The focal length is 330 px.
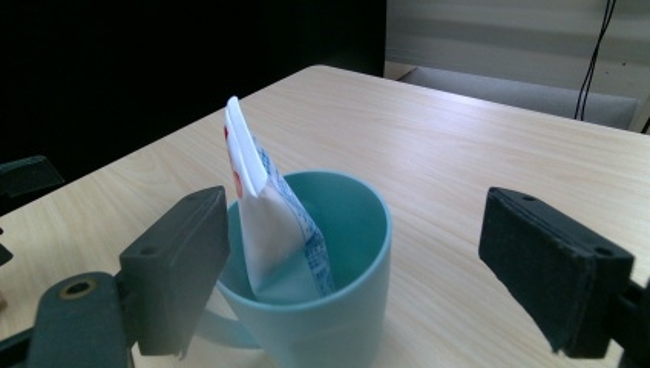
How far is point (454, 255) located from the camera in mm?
251

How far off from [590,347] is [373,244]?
124 millimetres

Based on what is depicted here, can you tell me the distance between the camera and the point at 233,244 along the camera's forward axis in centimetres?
17.8

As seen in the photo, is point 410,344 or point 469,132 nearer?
point 410,344

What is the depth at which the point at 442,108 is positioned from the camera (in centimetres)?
42.2

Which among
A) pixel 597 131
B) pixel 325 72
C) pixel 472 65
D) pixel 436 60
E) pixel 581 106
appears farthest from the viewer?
pixel 436 60

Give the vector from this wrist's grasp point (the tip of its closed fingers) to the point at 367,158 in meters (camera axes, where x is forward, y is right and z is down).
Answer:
(0.249, 0.037, -0.033)

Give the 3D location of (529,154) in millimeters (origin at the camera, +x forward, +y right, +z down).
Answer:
(329, 204, -29)

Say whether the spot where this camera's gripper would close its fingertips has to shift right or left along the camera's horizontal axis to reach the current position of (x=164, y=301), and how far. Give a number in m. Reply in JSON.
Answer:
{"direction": "left", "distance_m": 0.040}

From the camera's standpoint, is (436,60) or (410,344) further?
(436,60)

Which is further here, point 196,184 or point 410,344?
point 196,184

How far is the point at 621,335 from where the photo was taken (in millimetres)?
62

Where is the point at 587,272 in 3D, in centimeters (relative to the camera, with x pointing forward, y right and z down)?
(6.2, 4.9, 1.7)

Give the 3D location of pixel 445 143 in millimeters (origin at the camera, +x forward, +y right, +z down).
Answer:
(363, 132, -44)

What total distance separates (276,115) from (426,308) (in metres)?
0.338

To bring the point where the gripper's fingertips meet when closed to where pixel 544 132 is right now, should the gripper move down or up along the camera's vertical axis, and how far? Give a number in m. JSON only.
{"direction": "up", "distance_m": 0.061}

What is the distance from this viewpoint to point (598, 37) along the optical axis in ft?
3.388

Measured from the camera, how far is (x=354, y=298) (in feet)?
0.433

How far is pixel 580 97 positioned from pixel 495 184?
114.1cm

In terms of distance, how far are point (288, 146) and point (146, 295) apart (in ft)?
1.133

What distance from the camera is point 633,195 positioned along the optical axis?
27.0cm

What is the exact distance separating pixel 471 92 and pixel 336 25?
2.339ft

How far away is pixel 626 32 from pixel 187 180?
4.257 ft

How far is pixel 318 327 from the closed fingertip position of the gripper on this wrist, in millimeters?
58

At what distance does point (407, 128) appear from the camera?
39.8cm

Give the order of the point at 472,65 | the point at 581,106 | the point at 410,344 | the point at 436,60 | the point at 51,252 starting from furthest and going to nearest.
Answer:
the point at 436,60 > the point at 472,65 > the point at 581,106 > the point at 51,252 > the point at 410,344

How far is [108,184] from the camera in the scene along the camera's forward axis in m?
0.395
